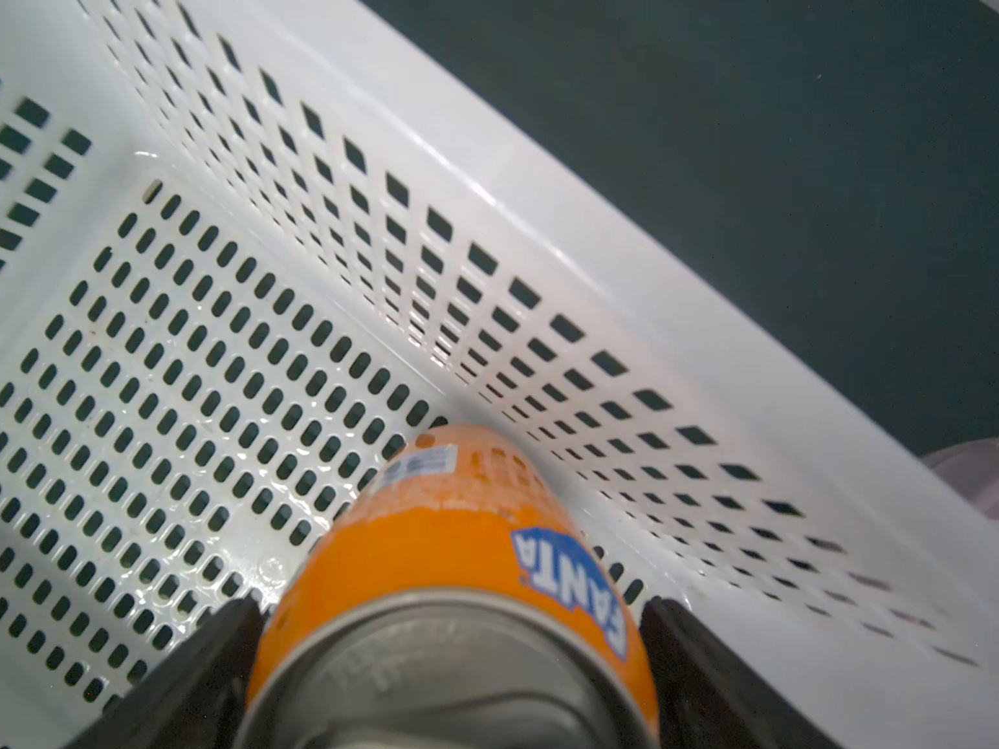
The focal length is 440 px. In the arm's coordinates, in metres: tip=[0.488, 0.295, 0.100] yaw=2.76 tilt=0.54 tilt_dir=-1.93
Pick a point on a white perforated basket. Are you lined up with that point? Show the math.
White perforated basket: pixel (547, 221)
Going straight down, the gripper lands at: (445, 534)
Gap right in the image ≈ 0.017 m
Gap up in the image ≈ 0.071 m
Image right, in the arm's axes = (cos(yaw), sin(yaw)) = (cos(2.76), sin(2.76)) = (-0.928, 0.372)
Image up, in the arm's axes = (-sin(yaw), cos(yaw)) = (-0.372, -0.928)
Move = gap right · image right + gap up · image up = 0.017 · (-0.928, 0.372) + 0.071 · (-0.372, -0.928) = (-0.042, -0.060) m
New position = tip + move = (0.488, 0.295) + (-0.042, -0.060) = (0.446, 0.235) m
Length of the move = √((-0.042)² + (-0.060)²) = 0.073 m
Lined up (within 0.02 m)? 0.073 ≥ 0.02, so no
